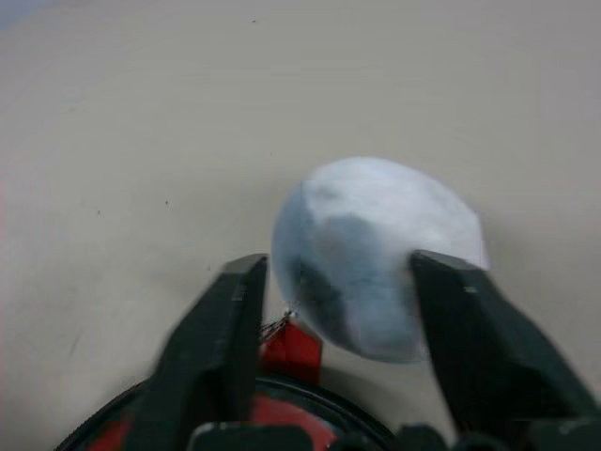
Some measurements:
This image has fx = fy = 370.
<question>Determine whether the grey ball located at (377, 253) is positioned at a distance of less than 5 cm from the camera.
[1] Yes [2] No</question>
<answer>[2] No</answer>
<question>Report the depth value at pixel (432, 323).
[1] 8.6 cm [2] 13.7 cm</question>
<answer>[1] 8.6 cm</answer>
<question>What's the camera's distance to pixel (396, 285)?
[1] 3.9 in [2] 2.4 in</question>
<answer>[1] 3.9 in</answer>
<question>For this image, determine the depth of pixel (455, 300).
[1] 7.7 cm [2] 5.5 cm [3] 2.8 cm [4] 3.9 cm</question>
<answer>[1] 7.7 cm</answer>
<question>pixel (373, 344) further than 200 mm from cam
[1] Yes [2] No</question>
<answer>[2] No</answer>
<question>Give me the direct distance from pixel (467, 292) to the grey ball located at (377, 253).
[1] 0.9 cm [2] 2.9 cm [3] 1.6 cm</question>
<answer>[2] 2.9 cm</answer>
